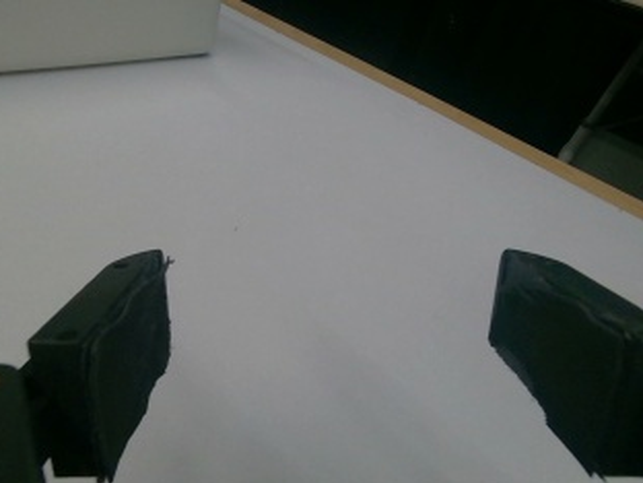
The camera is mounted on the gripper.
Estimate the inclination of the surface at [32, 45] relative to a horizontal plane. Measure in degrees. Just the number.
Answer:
86
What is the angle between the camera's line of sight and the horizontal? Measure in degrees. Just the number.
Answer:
38
